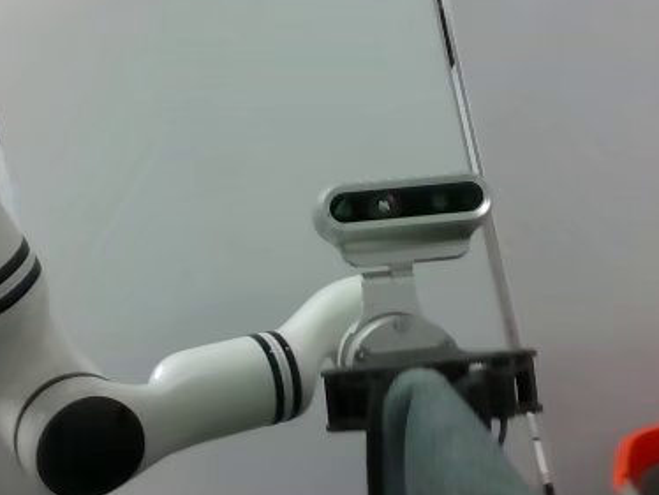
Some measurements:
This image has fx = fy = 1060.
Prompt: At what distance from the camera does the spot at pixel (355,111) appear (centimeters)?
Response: Approximately 86.1 cm.

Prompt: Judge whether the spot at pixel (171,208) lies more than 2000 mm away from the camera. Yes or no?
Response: No.

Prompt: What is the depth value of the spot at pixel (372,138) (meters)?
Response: Approximately 0.860 m.

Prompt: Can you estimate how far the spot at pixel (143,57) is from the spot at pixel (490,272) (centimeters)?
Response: Approximately 33.6 cm.

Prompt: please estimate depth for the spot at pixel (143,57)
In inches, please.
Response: Approximately 34.8 in.

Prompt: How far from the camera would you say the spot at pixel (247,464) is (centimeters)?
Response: Approximately 87.7 cm.

